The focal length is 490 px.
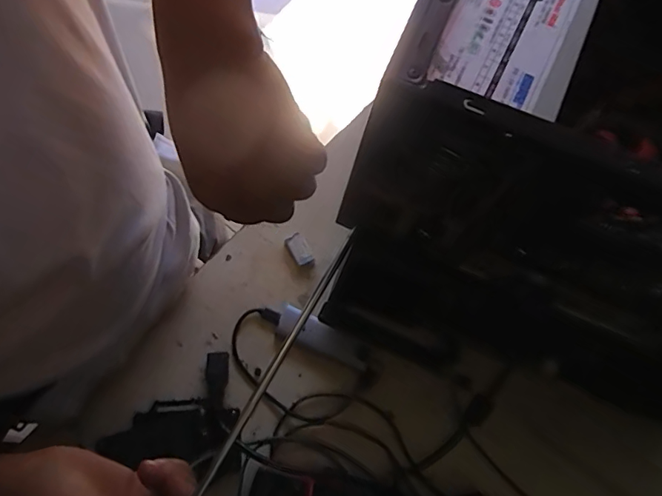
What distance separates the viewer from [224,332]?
53.1 centimetres

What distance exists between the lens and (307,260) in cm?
55.8

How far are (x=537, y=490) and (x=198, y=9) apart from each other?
0.523 metres

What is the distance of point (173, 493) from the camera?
0.268 m

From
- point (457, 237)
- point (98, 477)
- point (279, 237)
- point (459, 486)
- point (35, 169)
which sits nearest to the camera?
point (35, 169)

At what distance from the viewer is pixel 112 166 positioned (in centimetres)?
29.6

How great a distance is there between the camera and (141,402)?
484 millimetres

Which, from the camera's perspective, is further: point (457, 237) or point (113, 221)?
point (457, 237)

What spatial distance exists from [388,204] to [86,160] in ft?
0.634

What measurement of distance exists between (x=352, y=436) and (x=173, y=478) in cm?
26.2

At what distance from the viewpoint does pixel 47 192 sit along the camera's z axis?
0.815ft

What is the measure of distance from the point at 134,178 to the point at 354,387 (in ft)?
1.049

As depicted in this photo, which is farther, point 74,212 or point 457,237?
point 457,237

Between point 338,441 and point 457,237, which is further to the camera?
point 338,441

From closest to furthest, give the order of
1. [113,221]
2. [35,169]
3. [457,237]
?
1. [35,169]
2. [113,221]
3. [457,237]

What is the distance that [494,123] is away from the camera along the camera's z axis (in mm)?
235

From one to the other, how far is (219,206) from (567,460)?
1.473 ft

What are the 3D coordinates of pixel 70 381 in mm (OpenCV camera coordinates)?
(-236, 121, 426)

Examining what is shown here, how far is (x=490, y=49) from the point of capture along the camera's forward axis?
0.864 ft

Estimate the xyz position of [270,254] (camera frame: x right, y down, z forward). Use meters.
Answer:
(-0.070, 0.007, 0.561)

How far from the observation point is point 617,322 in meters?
0.355

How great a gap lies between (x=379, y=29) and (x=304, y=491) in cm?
185.0

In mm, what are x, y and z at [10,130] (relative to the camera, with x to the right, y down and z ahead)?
(-152, -56, 221)
